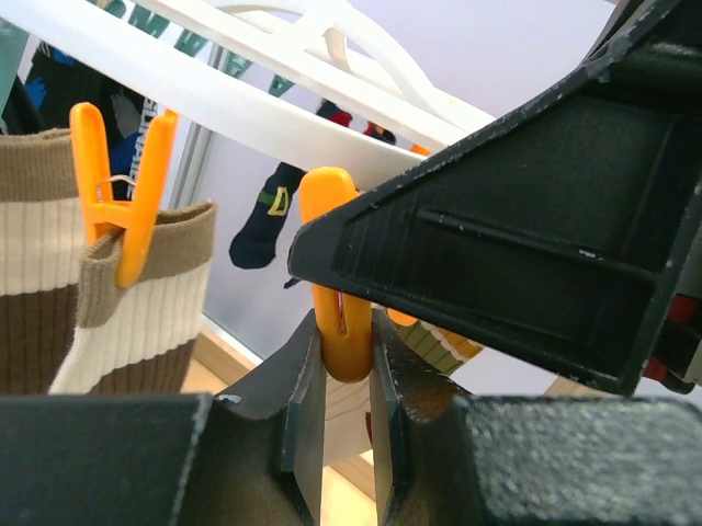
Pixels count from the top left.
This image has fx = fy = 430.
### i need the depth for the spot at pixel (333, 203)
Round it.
approximately 0.12 m

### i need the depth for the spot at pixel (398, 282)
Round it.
approximately 0.11 m

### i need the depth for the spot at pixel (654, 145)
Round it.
approximately 0.09 m

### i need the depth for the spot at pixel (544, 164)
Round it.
approximately 0.09 m

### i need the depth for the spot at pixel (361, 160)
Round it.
approximately 0.13 m

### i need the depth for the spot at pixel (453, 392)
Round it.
approximately 0.08 m

